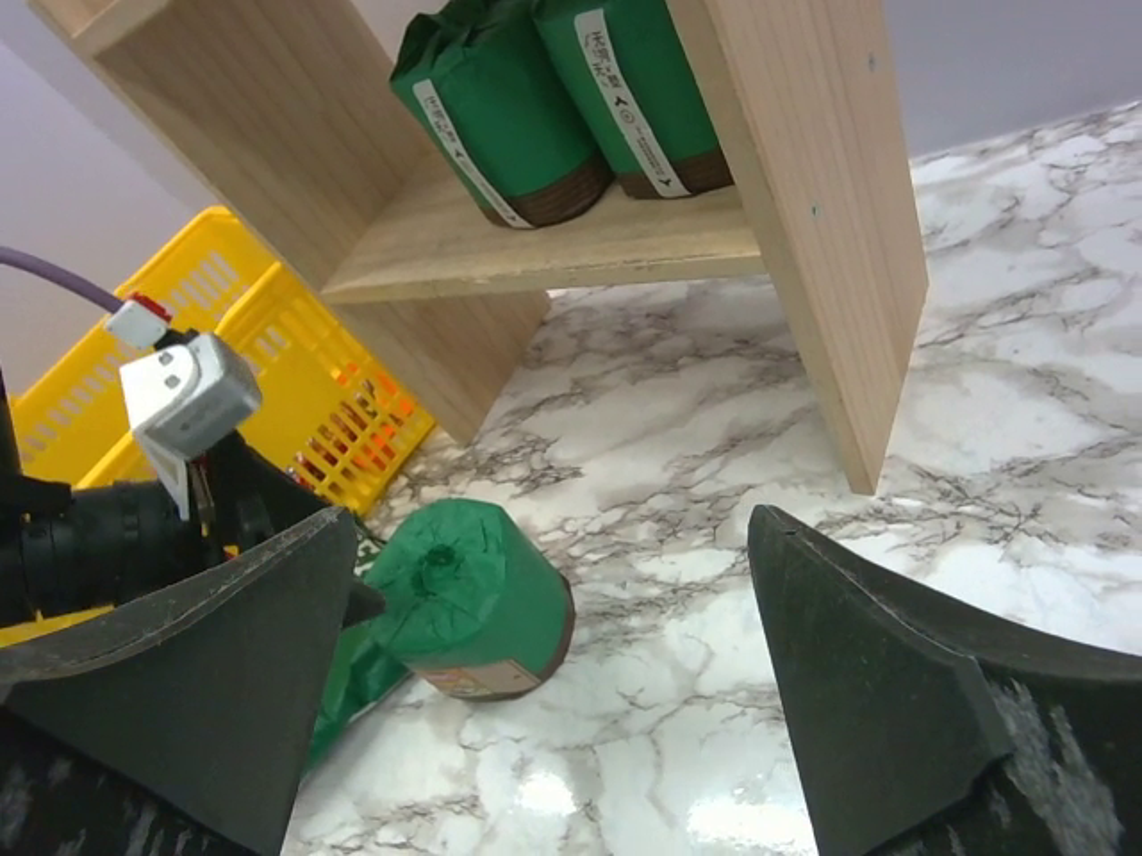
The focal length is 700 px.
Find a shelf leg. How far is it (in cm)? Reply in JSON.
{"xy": [794, 72], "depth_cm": 30.7}
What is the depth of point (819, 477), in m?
0.49
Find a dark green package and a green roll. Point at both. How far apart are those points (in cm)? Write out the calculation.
Dark green package: at (616, 52), depth: about 32.5 cm
Green roll: at (477, 619), depth: about 42.1 cm
Difference in the image plane: about 30.0 cm
Depth difference = 42.1 - 32.5 = 9.6 cm
Straight-line distance = sqrt(difference in the image plane^2 + depth difference^2) = sqrt(30.0^2 + 9.6^2) = 31.5 cm
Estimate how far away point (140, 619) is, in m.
0.09
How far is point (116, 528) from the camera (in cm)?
31.0
